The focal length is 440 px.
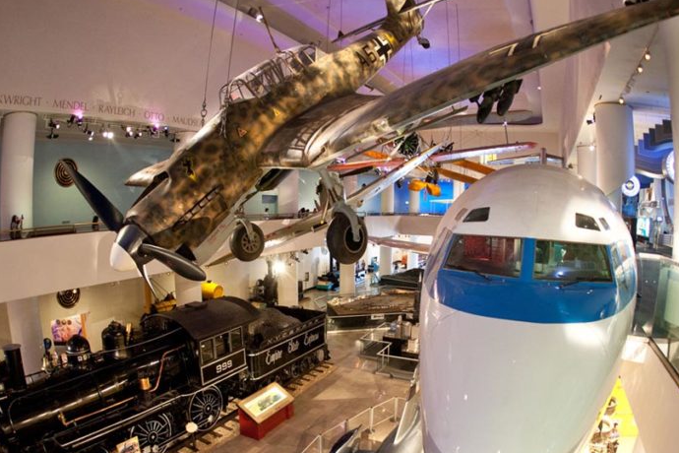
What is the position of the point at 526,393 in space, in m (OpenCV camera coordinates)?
(1.34, 1.20, 3.03)

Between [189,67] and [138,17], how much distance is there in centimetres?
204

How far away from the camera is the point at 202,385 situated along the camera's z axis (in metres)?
10.4

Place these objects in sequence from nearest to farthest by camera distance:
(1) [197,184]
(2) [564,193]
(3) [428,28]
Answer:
1. (2) [564,193]
2. (1) [197,184]
3. (3) [428,28]

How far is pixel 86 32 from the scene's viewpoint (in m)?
13.2

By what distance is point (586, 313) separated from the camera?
3.33 metres

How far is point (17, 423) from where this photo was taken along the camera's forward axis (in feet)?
25.4

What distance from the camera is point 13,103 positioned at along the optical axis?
39.6ft

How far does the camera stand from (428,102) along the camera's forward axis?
5.58 metres

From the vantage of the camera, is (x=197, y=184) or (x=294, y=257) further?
(x=294, y=257)

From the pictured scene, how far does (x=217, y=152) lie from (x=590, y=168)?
15919 millimetres

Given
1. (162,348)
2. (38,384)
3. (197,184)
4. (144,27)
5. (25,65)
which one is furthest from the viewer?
(144,27)

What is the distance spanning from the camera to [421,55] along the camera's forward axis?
23292 millimetres

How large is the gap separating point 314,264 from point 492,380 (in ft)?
89.0

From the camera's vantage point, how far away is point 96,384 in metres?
8.98

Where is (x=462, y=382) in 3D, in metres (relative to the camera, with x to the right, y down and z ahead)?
(0.92, 1.18, 3.19)

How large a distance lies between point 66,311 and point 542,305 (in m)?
19.1

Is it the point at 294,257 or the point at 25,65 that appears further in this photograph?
the point at 294,257

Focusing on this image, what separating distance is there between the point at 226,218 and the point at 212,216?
590mm

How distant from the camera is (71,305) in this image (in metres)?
17.6

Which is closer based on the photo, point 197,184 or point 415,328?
point 197,184

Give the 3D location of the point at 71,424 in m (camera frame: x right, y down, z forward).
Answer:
(-5.33, 3.96, 8.43)

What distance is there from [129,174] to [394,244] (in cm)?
1377
